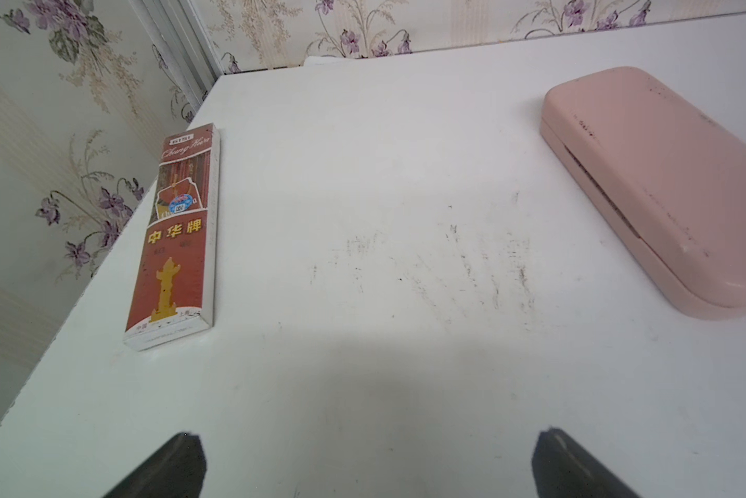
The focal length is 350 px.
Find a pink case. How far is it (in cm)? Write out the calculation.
Location: (686, 194)
Opposite edges: (638, 264), (733, 135)
Size in pixels = sqrt((733 - 638)^2 + (264 - 135)^2) = 160 px
True size: about 8.5 cm
Depth = focal length * true size / size in pixels = 350 * 8.5 / 160 = 18.6 cm
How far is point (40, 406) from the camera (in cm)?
20.5
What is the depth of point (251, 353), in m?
0.201
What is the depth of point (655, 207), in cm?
17.5
